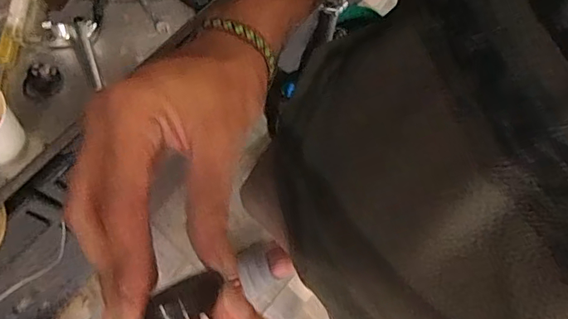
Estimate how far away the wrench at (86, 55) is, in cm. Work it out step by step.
Opposite edges: (78, 19), (96, 91)
Actual size parallel to the image plane ≈ 8.6 cm
Size in the image = √((96 - 78)² + (91 - 19)²) = 74 px
Focal length ≈ 490 px
Depth = focal length · actual size / size in the image = 490 · 8.6 / 74 = 56.9 cm
